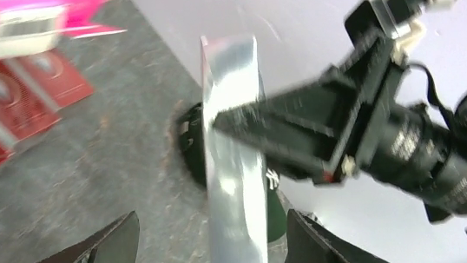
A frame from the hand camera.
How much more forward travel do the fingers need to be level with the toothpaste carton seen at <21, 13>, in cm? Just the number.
5.9
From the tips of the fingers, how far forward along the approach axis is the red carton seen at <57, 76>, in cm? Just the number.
21.1
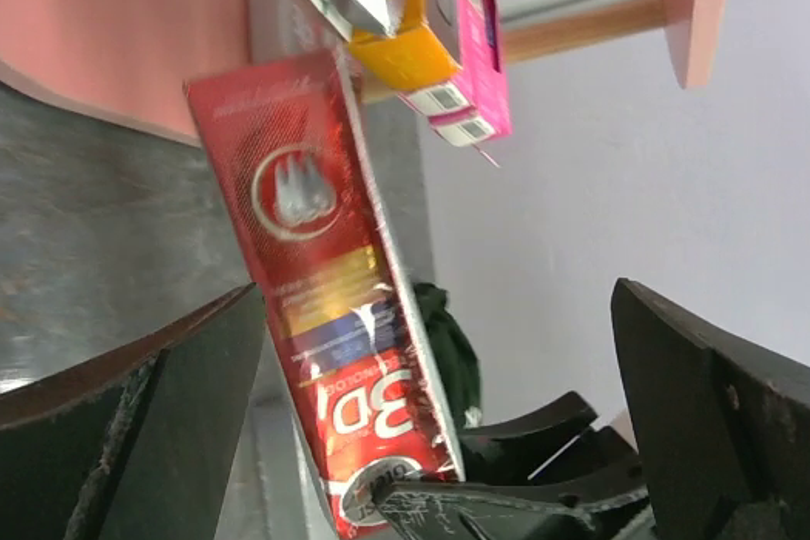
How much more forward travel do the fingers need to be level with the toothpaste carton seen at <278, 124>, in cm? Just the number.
8.2
